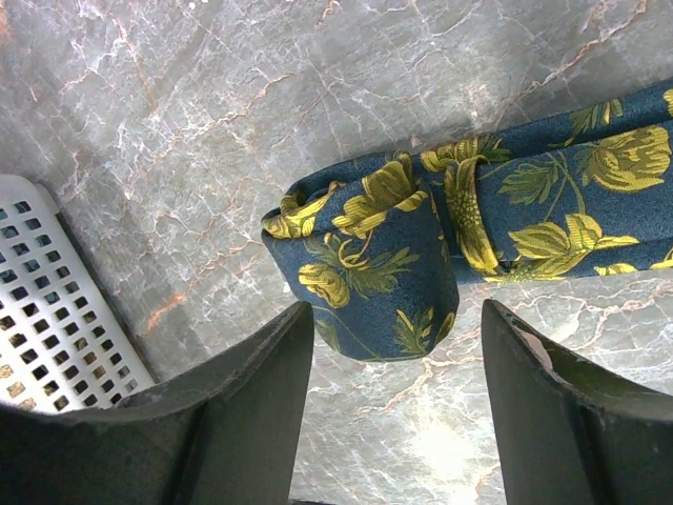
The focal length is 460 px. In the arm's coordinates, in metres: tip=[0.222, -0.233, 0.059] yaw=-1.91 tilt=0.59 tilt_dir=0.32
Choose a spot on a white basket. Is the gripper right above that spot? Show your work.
White basket: at (42, 355)
Spot straight below the gripper: (395, 310)
Offset right in the image ≈ -0.205 m
Offset up in the image ≈ -0.071 m
Image right, in the arm's axes = (cos(yaw), sin(yaw)) = (cos(-1.91), sin(-1.91)) = (-0.333, -0.943)
Image up, in the arm's axes = (-sin(yaw), cos(yaw)) = (0.943, -0.333)
Move = offset right × image right + offset up × image up = -0.205 × (-0.333, -0.943) + (-0.071) × (0.943, -0.333) = (0.001, 0.217) m
Goal = tip + move = (0.222, -0.233) + (0.001, 0.217) = (0.223, -0.016) m
Length of the move = √(0.001² + 0.217²) = 0.217 m
Lined up (within 0.02 m)? 0.217 ≥ 0.02, so no
